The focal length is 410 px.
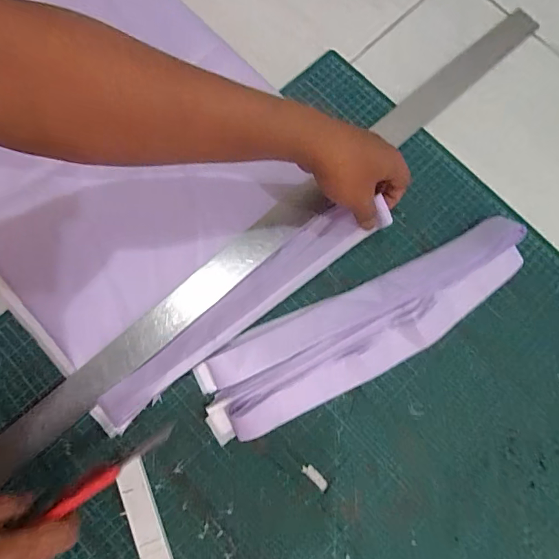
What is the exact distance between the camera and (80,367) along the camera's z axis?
411mm

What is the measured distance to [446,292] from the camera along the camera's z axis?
43.5 centimetres

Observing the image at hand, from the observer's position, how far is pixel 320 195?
454 mm

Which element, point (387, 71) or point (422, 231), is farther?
point (387, 71)

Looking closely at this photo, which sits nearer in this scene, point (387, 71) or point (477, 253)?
point (477, 253)

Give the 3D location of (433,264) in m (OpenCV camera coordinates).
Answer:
(0.167, -0.016, 0.441)

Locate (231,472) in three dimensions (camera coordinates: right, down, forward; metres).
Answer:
(-0.047, 0.189, 0.400)

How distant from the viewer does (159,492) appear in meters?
0.394

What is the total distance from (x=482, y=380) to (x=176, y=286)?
33.7cm

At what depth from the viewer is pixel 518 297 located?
450 millimetres

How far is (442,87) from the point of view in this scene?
19.83 inches

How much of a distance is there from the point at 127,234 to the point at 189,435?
0.217 meters

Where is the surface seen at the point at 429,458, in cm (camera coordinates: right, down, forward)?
(15.1, 18.0, 41.1)

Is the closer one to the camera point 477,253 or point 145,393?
point 145,393

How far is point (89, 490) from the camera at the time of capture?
1.073ft

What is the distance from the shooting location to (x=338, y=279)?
451 millimetres

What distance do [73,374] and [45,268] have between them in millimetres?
115

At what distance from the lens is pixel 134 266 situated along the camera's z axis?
0.427 meters

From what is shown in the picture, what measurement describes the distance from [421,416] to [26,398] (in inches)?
15.72

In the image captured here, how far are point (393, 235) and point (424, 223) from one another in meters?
0.039

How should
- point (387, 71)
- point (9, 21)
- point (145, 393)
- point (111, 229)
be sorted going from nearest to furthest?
point (9, 21) < point (145, 393) < point (111, 229) < point (387, 71)

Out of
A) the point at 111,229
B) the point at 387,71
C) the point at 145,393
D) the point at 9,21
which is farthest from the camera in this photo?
the point at 387,71

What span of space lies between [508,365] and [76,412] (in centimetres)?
45.0
